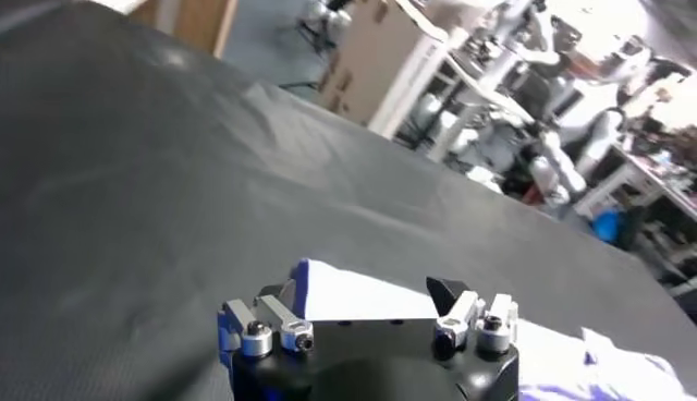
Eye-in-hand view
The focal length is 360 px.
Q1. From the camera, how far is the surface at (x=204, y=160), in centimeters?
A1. 34.4

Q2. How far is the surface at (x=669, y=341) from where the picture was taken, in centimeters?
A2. 61.1

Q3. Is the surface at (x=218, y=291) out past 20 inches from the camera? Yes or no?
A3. No.

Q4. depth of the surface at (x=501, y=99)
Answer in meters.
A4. 1.419

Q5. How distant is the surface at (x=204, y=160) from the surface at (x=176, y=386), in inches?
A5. 8.1

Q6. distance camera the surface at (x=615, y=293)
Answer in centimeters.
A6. 64.0

